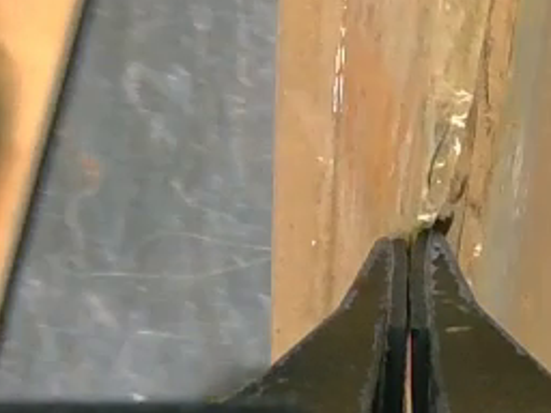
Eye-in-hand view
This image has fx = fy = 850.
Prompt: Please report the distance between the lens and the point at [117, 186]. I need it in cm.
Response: Relative to the camera, the point at [117, 186] sits at a depth of 45.2 centimeters.

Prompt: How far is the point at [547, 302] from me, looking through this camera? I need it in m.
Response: The depth of the point at [547, 302] is 0.177 meters.

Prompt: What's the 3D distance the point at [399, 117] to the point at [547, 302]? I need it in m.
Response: The distance from the point at [399, 117] to the point at [547, 302] is 0.057 meters.

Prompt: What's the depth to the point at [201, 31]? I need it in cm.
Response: Along the camera's viewing axis, the point at [201, 31] is 40.3 centimeters out.

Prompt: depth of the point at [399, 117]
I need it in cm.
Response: The distance between the lens and the point at [399, 117] is 15.2 centimeters.

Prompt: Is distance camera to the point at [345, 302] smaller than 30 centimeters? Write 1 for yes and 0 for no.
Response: 1

